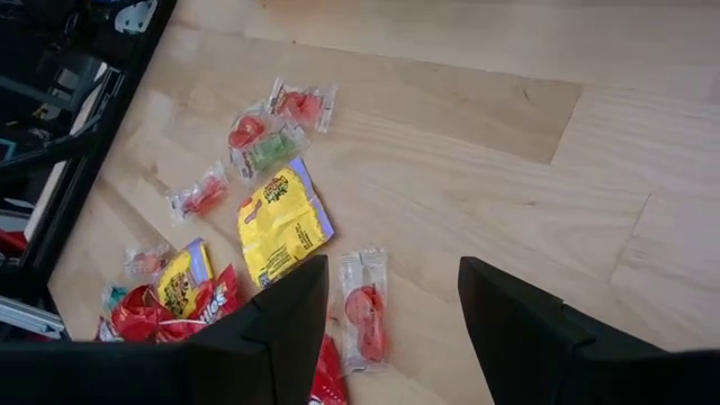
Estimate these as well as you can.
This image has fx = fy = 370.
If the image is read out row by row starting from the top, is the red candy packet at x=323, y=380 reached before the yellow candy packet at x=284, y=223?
No.

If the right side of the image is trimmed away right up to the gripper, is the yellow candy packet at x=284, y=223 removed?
No.

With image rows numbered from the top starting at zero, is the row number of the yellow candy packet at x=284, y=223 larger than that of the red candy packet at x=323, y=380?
No.

